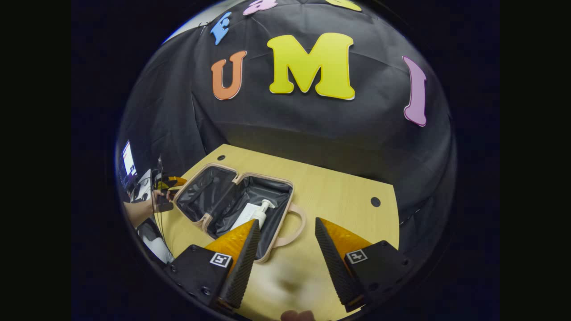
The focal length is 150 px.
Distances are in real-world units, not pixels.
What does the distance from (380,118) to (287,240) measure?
1.991ft

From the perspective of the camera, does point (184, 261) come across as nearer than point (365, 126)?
Yes

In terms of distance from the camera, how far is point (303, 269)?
1.107ft

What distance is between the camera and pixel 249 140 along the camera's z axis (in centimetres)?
73.8

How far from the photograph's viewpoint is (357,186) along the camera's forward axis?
59.4cm

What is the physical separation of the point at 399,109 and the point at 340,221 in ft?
1.779

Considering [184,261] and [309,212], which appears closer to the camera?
[184,261]

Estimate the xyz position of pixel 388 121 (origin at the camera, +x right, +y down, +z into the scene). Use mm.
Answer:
(420, -241, 438)

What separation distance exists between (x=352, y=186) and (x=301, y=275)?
0.460m

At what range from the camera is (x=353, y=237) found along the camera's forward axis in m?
0.103

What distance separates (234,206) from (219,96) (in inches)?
22.83

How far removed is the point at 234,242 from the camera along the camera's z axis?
103 millimetres

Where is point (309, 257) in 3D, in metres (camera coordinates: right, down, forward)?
(0.080, 0.286, 0.370)

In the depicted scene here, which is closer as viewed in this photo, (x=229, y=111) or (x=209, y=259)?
(x=209, y=259)

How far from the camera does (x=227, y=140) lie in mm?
735

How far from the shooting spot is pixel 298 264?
0.353 m

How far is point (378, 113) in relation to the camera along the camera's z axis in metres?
0.439
